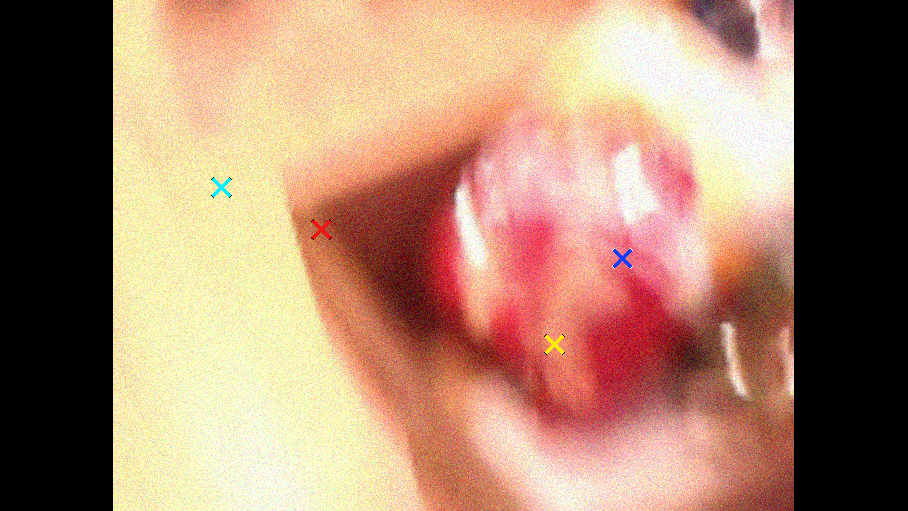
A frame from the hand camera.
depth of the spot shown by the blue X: 43cm
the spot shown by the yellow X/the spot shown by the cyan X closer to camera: The spot shown by the yellow X
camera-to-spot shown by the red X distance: 46cm
